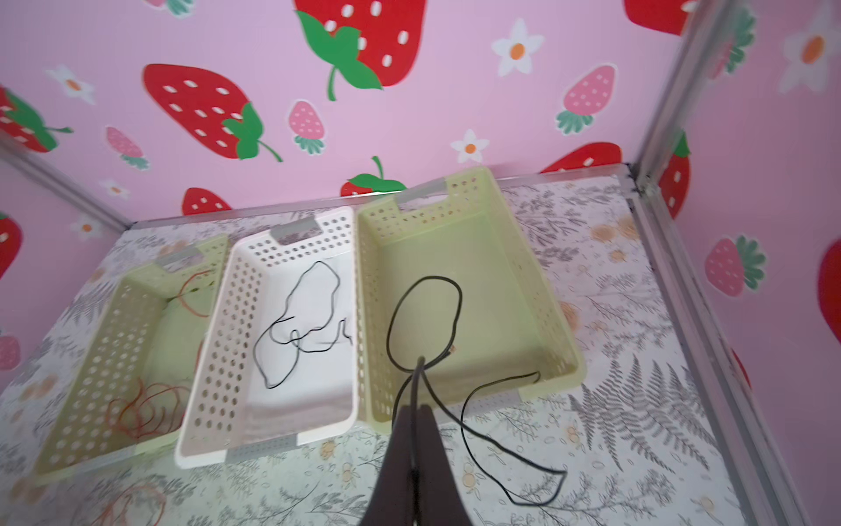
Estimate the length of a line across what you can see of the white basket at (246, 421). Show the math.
Actual size ≈ 30.2 cm
Opposite edges: (263, 231), (267, 454)
Apparent size = sqrt((267 - 263)^2 + (454 - 231)^2) = 223 px
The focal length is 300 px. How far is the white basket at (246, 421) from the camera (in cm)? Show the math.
Distance = focal length * actual size / apparent size = 300 * 30.2 / 223 = 40.6 cm
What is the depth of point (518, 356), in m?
0.36
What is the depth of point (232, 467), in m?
0.38
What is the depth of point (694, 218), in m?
0.40
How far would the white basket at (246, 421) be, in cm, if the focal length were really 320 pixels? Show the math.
Distance = focal length * actual size / apparent size = 320 * 30.2 / 223 = 43.3 cm
